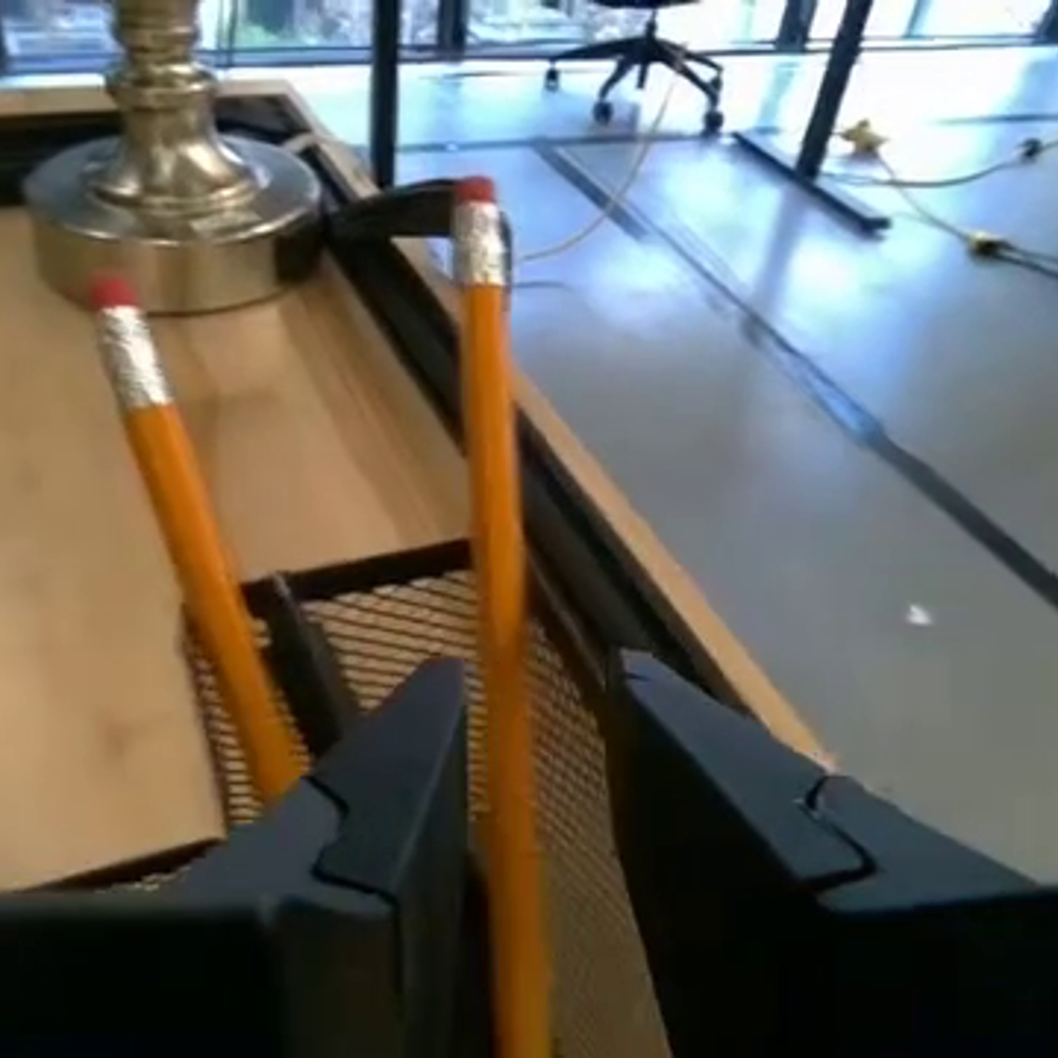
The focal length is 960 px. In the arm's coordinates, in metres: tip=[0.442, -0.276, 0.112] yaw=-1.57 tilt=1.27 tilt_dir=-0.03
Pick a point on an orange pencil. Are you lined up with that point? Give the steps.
Orange pencil: at (498, 592)
Where the gripper would land if lowered vertically: below the image
Gap right in the image ~ -0.007 m
Gap up in the image ~ 0.015 m
Image right, in the arm's axes = (cos(yaw), sin(yaw)) = (cos(-1.57), sin(-1.57)) = (0.001, -1.000)
Image up, in the arm's axes = (-sin(yaw), cos(yaw)) = (1.000, 0.001)
Move = gap right * image right + gap up * image up = -0.007 * (0.001, -1.000) + 0.015 * (1.000, 0.001) = (0.015, 0.007) m
Target = tip + move = (0.442, -0.276) + (0.015, 0.007) = (0.457, -0.269) m
Length of the move = sqrt(0.015**2 + 0.007**2) = 0.017 m
Lined up (within 0.02 m)? 0.017 < 0.02, so yes
